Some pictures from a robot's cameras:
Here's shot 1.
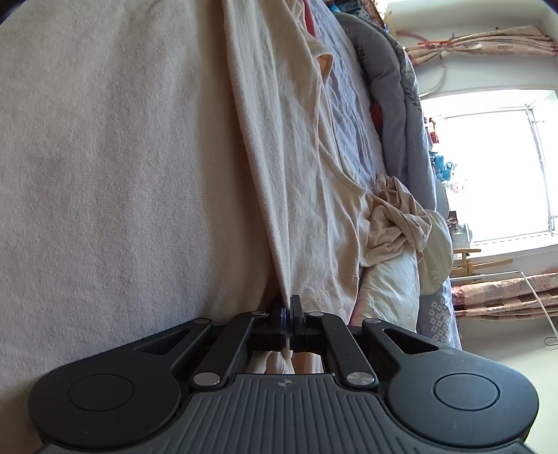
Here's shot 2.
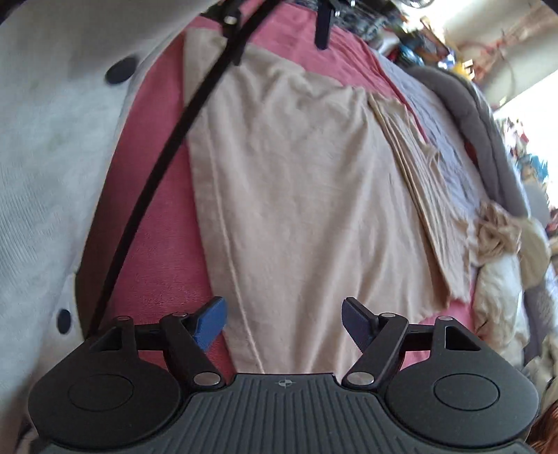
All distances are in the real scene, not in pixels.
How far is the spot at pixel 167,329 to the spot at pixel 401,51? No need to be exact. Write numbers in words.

One hundred ninety-six centimetres

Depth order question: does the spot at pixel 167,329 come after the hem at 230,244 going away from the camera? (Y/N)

N

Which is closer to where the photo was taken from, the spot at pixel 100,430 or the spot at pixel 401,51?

The spot at pixel 100,430

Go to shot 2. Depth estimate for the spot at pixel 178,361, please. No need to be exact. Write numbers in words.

Six centimetres

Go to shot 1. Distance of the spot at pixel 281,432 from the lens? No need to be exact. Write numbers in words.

Four centimetres

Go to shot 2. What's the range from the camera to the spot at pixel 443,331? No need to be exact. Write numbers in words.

Seven centimetres

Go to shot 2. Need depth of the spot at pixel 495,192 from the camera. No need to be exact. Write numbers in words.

Seventy centimetres

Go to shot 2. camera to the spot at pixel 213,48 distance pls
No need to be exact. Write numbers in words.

Nineteen centimetres

